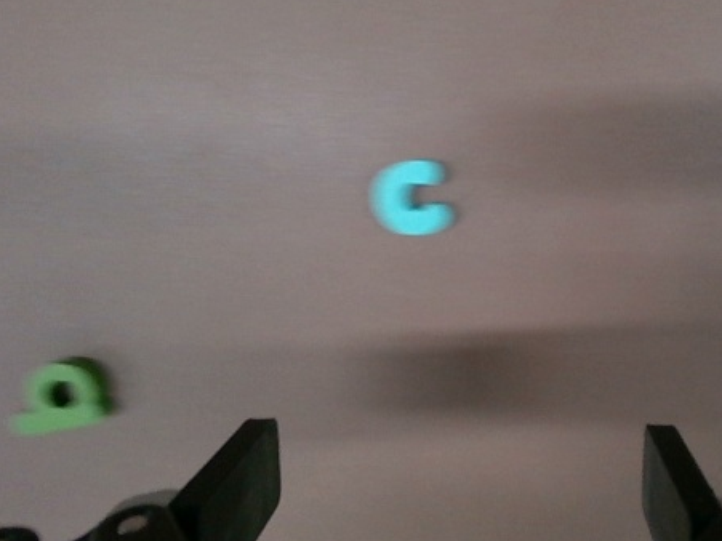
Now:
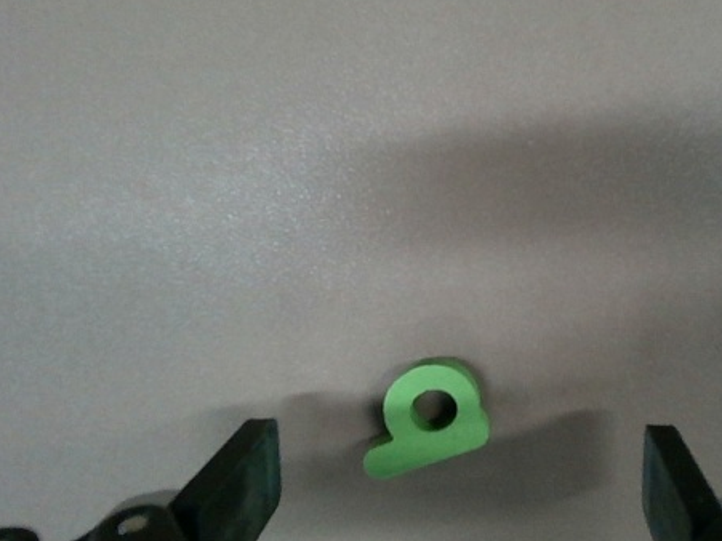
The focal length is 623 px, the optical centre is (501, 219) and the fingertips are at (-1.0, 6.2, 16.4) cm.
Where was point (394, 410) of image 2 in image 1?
[32, 390]
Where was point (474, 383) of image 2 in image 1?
[94, 379]
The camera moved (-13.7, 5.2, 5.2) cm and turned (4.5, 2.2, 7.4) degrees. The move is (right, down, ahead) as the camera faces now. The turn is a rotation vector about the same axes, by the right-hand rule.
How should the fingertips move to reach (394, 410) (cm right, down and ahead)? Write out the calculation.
Match in image 1: (32, 390)
Lens distortion: small
Corrected for the turn = (32, 390) rotated by (-4.5, -2.2, -7.4) degrees = (10, 515)
Disparity in x = 10 − 394 = -384 px
Pixels from centre = 10 − 501 = -491 px
Depth = (focal length × move right − pixels from centre × move ahead) / disparity = (623 × (-13.7) − (-491) × 5.2) / (-384) = (-8535.1 − (-2553.2)) / (-384) = -5981.9 / (-384) = 15.6 cm
Right of the camera = (x − centre x) × depth / focal length = (394 − 501) × 15.6 / 623 = -2.7 cm
Down from the camera = (y − centre y) × depth / focal length = (410 − 219) × 15.6 / 623 = 4.8 cm
Offset = (right, down, depth) − fingertips = (-2.7, 4.8, 15.6) − (-1.0, 6.2, 16.4) = (-1.7, -1.4, -0.8) cm
Would the fingertips close on that exact spot? maybe
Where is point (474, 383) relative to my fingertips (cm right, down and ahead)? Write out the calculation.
Match in image 1: (94, 379)
Lens distortion: small
Corrected for the turn = (94, 379) rotated by (-4.5, -2.2, -7.4) degrees = (76, 493)
Disparity in x = 76 − 474 = -398 px
Pixels from centre = 76 − 501 = -425 px
Depth = (focal length × move right − pixels from centre × move ahead) / disparity = (623 × (-13.7) − (-425) × 5.2) / (-398) = (-8535.1 − (-2210)) / (-398) = -6325.1 / (-398) = 15.9 cm
Right of the camera = (x − centre x) × depth / focal length = (474 − 501) × 15.9 / 623 = -0.7 cm
Down from the camera = (y − centre y) × depth / focal length = (383 − 219) × 15.9 / 623 = 4.2 cm
Offset = (right, down, depth) − fingertips = (-0.7, 4.2, 15.9) − (-1.0, 6.2, 16.4) = (0.3, -2.0, -0.5) cm
Would the fingertips close on that exact spot? no
